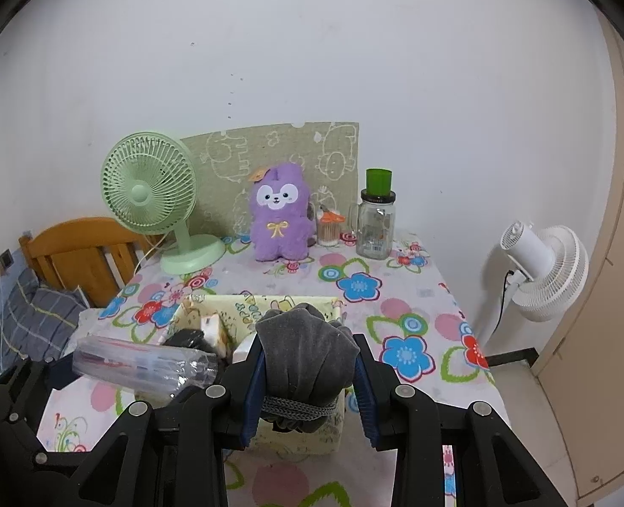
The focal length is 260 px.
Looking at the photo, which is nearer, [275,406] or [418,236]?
[275,406]

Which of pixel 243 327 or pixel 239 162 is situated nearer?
pixel 243 327

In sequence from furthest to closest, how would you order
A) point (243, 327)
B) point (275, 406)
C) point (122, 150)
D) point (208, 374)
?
point (122, 150) > point (243, 327) > point (208, 374) > point (275, 406)

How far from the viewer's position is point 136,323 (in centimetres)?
39.7

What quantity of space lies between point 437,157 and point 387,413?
2.158ft

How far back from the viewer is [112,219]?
639 millimetres

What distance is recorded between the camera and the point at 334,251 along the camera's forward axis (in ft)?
1.937

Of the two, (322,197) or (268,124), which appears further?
(322,197)

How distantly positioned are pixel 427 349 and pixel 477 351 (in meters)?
0.086

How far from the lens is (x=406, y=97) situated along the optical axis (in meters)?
0.511

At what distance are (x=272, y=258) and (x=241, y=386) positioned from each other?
49.1 centimetres

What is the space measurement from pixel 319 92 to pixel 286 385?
0.599m

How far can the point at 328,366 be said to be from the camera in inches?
3.96

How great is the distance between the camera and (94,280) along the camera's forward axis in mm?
754

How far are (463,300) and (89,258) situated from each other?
135.0cm

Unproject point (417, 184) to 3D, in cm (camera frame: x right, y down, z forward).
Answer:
(26.9, -17.9, 61.6)

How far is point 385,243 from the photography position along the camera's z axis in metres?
0.535

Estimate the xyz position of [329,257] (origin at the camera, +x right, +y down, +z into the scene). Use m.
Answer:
(0.038, 0.008, 0.570)

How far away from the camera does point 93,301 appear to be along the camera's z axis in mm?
802

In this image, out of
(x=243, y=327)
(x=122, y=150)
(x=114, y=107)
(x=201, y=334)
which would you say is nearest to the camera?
(x=201, y=334)

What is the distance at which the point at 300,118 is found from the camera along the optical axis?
0.552 meters

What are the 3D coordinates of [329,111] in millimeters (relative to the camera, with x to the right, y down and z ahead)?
(41, -330, 541)

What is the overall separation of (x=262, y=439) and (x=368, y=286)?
0.337 meters
